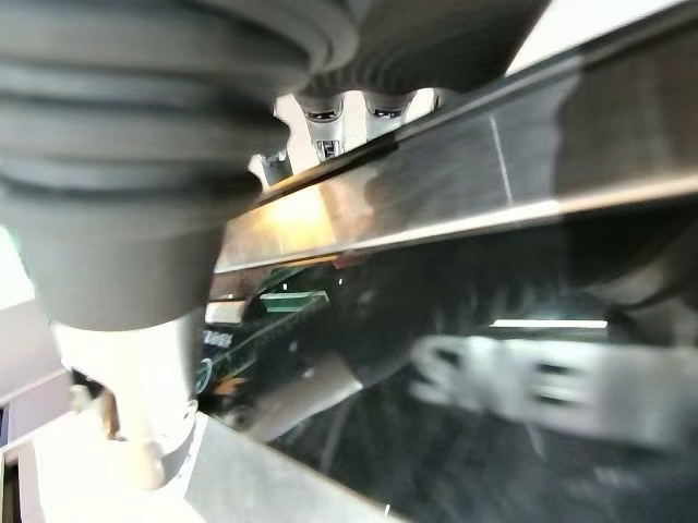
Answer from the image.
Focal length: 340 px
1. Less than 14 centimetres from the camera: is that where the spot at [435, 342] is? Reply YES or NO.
YES
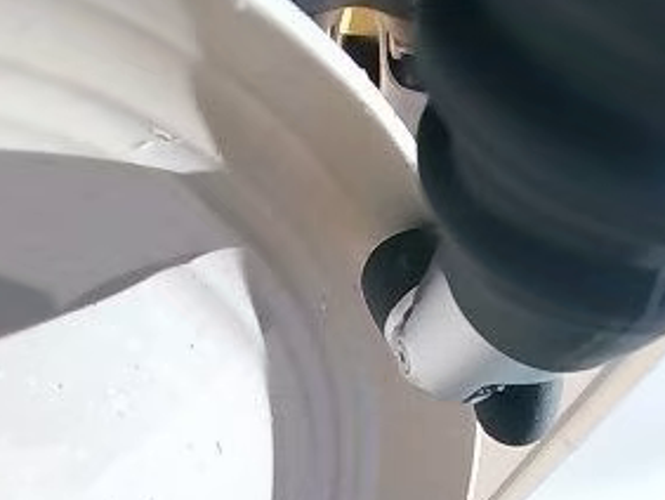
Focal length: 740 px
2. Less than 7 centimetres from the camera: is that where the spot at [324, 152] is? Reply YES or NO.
NO
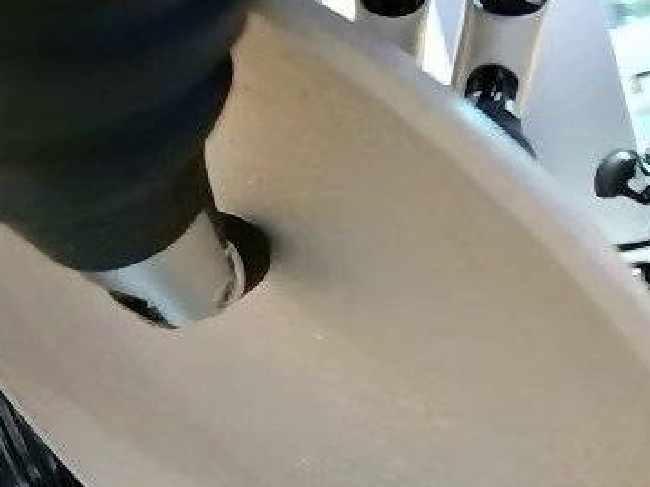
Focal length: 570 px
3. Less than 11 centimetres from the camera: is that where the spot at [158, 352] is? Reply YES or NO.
NO
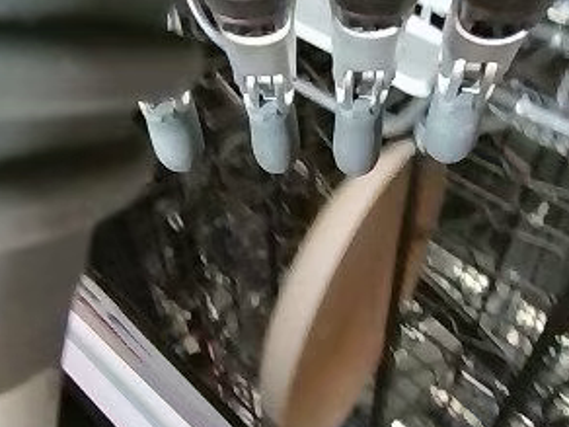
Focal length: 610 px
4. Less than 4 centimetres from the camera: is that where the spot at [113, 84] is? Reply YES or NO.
NO
